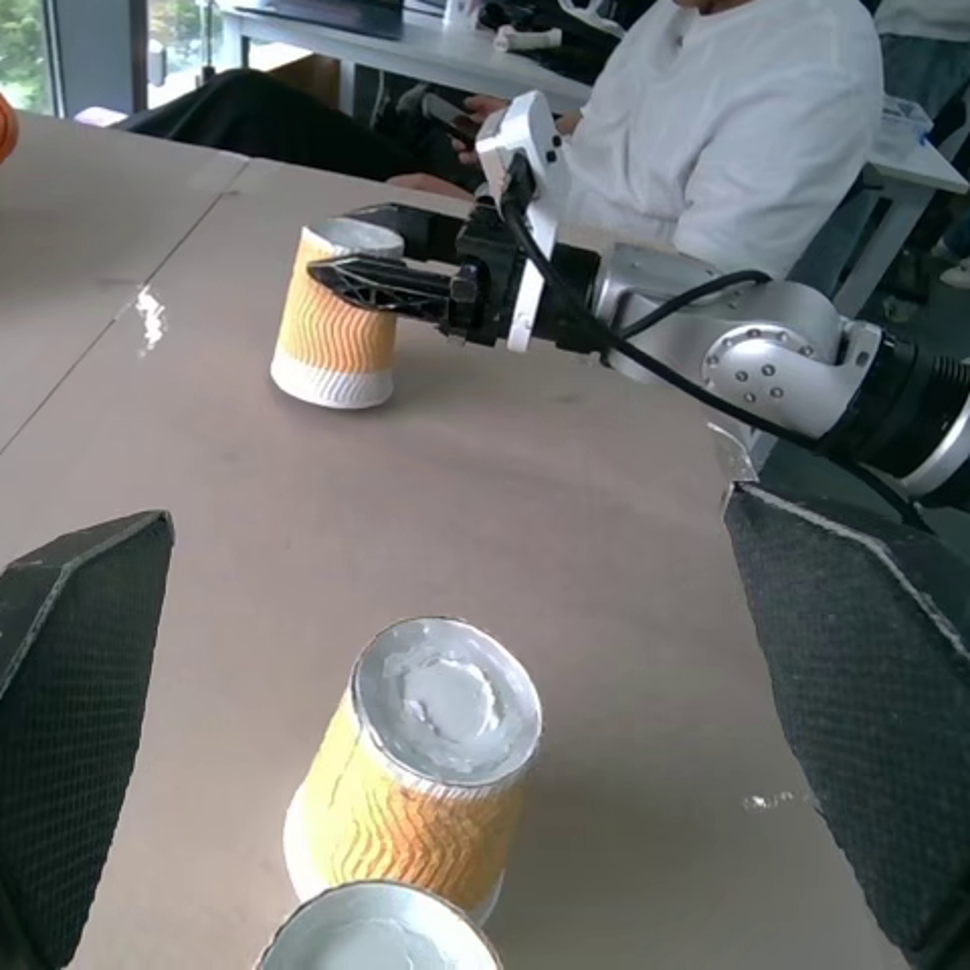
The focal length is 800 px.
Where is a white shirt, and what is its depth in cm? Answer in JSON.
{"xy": [718, 120], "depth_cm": 84.0}
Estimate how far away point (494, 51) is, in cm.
134.1
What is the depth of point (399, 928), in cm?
16.6
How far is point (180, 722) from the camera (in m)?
0.279
